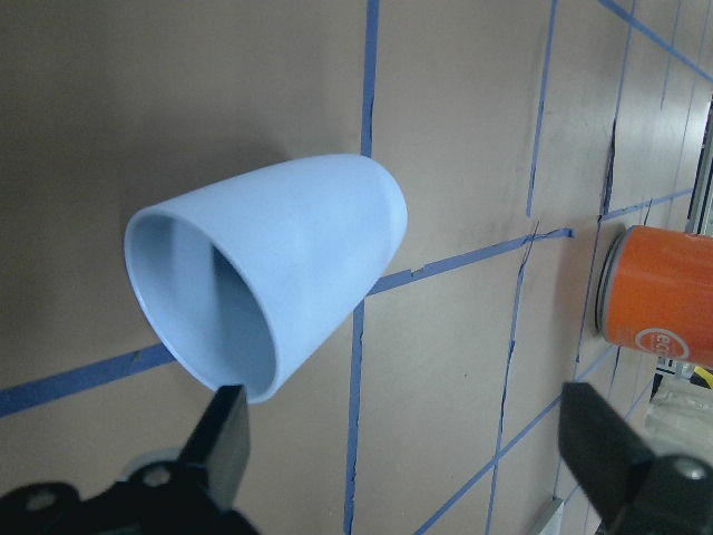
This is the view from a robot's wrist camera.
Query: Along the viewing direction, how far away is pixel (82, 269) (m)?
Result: 0.173
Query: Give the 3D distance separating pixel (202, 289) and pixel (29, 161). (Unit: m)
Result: 0.075
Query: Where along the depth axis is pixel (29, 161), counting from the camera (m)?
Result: 0.155
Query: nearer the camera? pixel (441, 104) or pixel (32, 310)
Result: pixel (32, 310)
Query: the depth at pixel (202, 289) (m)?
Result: 0.207
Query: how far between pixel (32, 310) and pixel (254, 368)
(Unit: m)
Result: 0.077
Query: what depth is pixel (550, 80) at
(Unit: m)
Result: 0.471
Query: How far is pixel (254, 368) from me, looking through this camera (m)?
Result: 0.198
